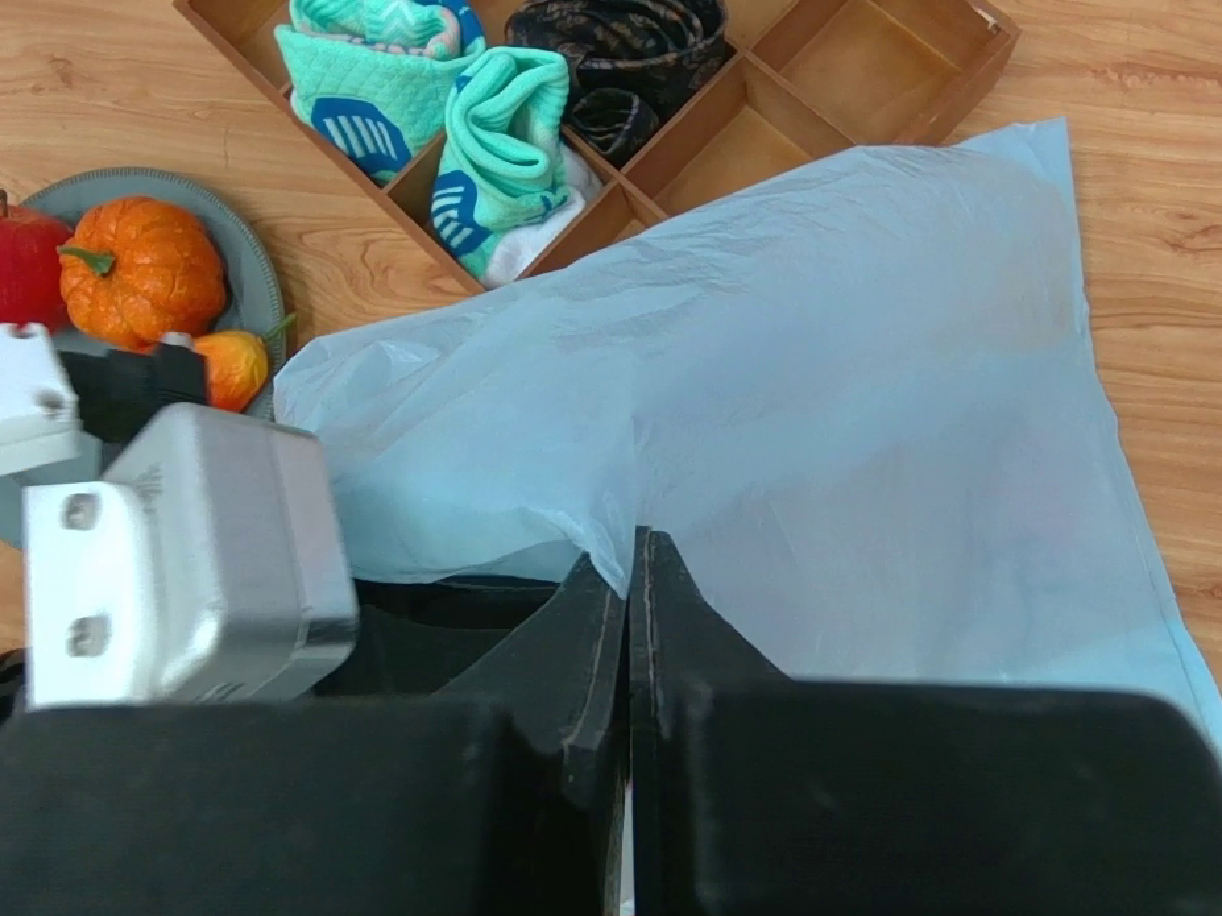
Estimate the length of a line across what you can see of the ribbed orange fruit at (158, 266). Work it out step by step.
True size ≈ 7.9 cm
Edge pixels: (61, 293), (218, 251)
Size in pixels = √((218 − 61)² + (293 − 251)²) = 163 px
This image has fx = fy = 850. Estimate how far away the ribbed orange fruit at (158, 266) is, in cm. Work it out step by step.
Depth = focal length × true size ÷ size in pixels = 850 × 7.9 ÷ 163 = 41.2 cm
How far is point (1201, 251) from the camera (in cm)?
40.2
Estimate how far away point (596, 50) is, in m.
0.39
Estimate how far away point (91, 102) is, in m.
0.51
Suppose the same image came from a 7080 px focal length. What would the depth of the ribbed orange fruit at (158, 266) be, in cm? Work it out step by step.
Depth = focal length × true size ÷ size in pixels = 7080 × 7.9 ÷ 163 = 343.1 cm
